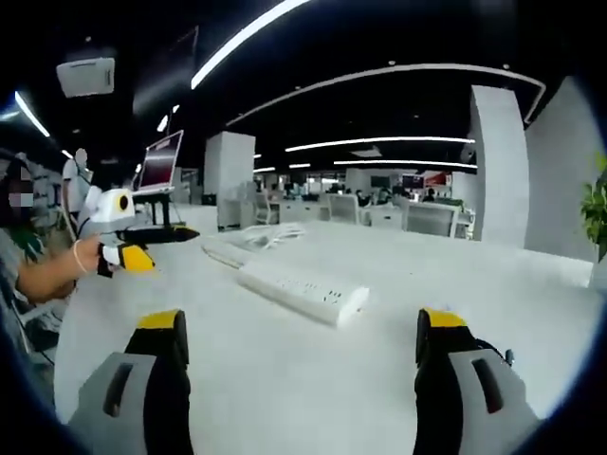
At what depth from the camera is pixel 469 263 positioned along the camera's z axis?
44.2cm

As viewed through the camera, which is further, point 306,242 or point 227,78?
point 227,78

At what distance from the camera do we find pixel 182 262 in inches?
16.34

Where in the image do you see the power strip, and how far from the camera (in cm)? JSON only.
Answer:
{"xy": [303, 291], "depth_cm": 27.1}

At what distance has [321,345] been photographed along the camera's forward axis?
19.6 centimetres

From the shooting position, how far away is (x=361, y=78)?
2380mm

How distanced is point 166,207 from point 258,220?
305.1cm

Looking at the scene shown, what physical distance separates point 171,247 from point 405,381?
2.090 feet

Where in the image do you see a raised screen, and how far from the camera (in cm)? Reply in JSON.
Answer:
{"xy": [160, 161], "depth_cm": 68.8}

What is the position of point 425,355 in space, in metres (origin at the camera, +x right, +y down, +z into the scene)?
(0.053, 0.056, 0.061)

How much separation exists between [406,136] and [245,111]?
3658 mm

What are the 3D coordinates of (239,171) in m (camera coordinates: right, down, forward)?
(-1.475, -1.304, 4.442)

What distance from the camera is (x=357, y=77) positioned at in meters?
2.210

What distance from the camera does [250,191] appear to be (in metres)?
4.089

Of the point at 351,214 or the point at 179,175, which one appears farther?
the point at 179,175

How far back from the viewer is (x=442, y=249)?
59.3 centimetres

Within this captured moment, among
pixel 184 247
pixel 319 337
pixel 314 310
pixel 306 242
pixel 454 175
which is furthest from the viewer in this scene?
pixel 454 175

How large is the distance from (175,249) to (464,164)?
5.709 m

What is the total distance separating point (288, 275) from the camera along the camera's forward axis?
315 millimetres
